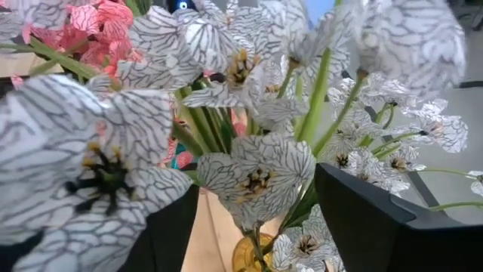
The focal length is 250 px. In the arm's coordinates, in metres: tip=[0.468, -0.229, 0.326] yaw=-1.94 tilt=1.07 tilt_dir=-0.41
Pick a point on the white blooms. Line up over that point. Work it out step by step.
White blooms: at (256, 177)
Spot straight below the gripper: (262, 180)
Error right in the image ≈ -0.003 m
Error up in the image ≈ 0.001 m
Image right, in the arm's axes = (cos(yaw), sin(yaw)) = (cos(-1.94), sin(-1.94)) = (-0.361, -0.933)
Image up, in the arm's axes = (-sin(yaw), cos(yaw)) = (0.933, -0.361)
Move = error right × image right + error up × image up = -0.003 × (-0.361, -0.933) + 0.001 × (0.933, -0.361) = (0.002, 0.002) m
Target = tip + move = (0.468, -0.229) + (0.002, 0.002) = (0.470, -0.227) m
Length of the move = √(0.002² + 0.002²) = 0.003 m
Lined up before the move (within 0.02 m)? 0.003 < 0.02, so yes
